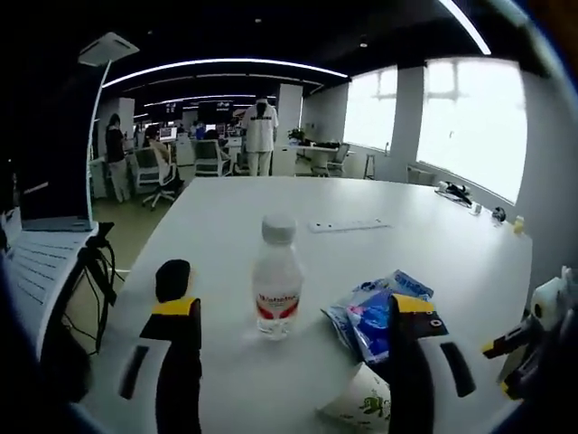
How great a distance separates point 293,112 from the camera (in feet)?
16.969

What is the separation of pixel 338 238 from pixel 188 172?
444.0 cm

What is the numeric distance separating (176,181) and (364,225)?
2.901 m

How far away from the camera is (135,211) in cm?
203.9

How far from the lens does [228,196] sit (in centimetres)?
70.5

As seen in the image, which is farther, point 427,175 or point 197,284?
point 427,175

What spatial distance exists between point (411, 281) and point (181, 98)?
6.182 m

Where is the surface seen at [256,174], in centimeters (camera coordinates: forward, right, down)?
(274.2, -57.0, -61.1)

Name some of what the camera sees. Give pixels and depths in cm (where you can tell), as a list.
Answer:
- blue packet (375, 312): 24.5 cm
- water bottle (276, 276)

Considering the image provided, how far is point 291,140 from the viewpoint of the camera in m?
3.532

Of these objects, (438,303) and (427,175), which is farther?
(427,175)

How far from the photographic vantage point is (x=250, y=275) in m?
0.340

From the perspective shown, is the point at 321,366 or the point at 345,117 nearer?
the point at 321,366

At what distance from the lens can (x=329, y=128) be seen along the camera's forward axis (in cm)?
508.3

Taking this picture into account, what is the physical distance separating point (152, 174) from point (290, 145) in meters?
2.342

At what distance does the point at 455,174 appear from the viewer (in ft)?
6.078

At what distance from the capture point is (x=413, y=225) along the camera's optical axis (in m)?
0.607

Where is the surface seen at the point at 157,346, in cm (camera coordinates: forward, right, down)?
(16.5, -19.2, 18.4)
